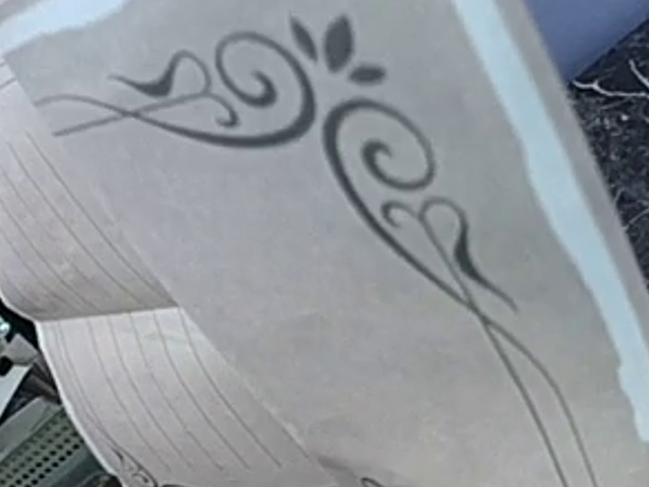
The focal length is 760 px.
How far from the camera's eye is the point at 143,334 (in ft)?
0.709

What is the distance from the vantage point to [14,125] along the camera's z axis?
19.6 cm

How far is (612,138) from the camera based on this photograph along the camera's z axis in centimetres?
65.9

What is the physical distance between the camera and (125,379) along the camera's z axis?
224 mm

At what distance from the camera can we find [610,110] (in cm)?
69.4

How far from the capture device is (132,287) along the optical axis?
0.679ft
